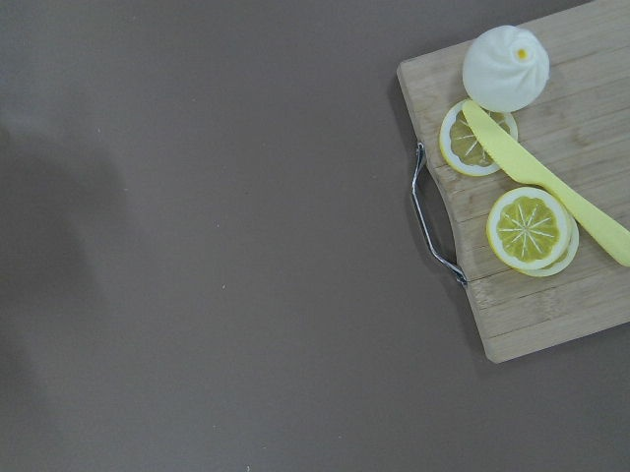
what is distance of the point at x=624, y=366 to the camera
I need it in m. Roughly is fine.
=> 0.35 m
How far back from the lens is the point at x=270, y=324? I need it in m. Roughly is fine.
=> 0.35 m
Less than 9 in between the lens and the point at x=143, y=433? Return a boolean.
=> False
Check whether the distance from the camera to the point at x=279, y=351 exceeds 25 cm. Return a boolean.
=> True
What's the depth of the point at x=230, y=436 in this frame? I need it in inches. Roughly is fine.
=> 14 in
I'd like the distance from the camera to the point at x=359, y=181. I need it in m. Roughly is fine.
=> 0.35 m
